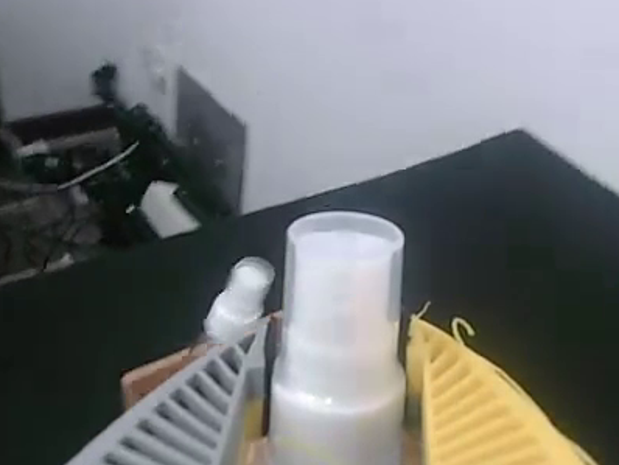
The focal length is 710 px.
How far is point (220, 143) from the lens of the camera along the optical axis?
4.450 feet

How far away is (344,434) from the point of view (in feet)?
0.39

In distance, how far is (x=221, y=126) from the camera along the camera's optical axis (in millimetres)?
1324

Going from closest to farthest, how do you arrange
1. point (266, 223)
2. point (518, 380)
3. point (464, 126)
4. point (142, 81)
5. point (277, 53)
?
point (518, 380)
point (266, 223)
point (464, 126)
point (277, 53)
point (142, 81)

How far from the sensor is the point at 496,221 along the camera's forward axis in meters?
0.65

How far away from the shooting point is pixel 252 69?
1.16m

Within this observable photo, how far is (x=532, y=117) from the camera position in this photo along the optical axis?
2.368 feet

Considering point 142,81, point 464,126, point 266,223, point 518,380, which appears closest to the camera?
point 518,380

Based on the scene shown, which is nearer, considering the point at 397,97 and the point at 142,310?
the point at 142,310

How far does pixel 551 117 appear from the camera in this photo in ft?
2.31

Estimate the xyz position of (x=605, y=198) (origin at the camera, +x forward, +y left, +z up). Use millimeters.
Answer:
(697, -300, 34)

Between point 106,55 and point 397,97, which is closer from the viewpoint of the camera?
point 397,97

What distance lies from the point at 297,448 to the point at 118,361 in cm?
41.4

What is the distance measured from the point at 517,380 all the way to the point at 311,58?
63.6cm

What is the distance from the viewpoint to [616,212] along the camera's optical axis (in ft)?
2.23

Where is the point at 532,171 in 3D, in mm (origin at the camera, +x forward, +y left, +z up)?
(726, -234, 64)

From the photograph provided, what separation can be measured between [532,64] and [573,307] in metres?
0.27

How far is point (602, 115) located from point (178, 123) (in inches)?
39.27

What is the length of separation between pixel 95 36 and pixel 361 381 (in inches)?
67.02

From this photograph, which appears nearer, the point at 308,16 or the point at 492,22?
the point at 492,22

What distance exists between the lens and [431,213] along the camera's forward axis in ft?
2.14

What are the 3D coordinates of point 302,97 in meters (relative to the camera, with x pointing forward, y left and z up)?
(1.067, 0.011, 0.205)

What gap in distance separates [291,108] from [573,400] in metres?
0.72
